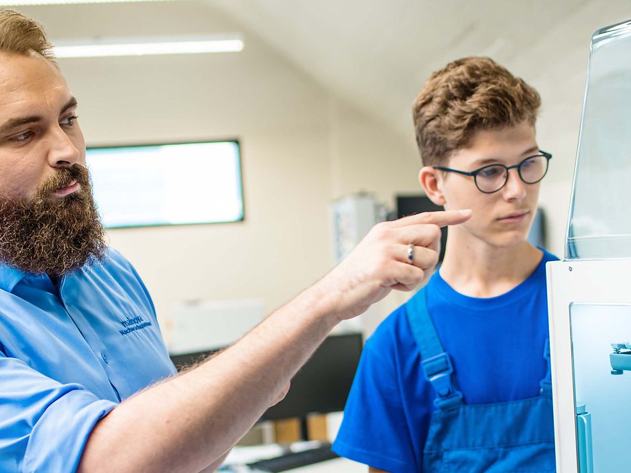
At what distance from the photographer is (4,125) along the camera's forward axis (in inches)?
49.8

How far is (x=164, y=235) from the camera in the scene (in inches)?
277

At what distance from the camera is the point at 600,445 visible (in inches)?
40.4

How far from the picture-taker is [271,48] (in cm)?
698

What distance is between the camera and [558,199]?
3.44 meters

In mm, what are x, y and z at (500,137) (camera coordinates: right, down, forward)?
(353, -189, 1424)

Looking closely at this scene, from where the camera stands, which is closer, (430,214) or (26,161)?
(430,214)

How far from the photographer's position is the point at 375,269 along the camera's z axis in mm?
1004

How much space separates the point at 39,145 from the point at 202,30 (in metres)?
5.94

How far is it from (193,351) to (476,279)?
2516mm

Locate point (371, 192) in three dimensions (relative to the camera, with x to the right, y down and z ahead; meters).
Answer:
(0.50, -0.39, 6.74)

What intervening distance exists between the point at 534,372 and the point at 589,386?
1.20ft

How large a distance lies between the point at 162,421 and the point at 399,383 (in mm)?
606

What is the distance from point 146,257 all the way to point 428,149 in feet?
18.9

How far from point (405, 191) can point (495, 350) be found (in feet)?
18.1

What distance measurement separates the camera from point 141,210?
7030 millimetres

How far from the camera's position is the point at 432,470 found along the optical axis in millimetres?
1413

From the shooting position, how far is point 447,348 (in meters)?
1.43

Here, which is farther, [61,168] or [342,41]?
[342,41]

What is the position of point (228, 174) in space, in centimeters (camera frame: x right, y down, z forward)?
(-78, -56, 700)

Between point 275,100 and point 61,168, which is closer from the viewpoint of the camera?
point 61,168

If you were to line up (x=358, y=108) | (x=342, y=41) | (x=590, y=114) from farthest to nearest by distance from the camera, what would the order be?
(x=358, y=108) > (x=342, y=41) > (x=590, y=114)

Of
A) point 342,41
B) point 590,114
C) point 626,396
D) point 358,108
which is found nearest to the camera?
point 626,396
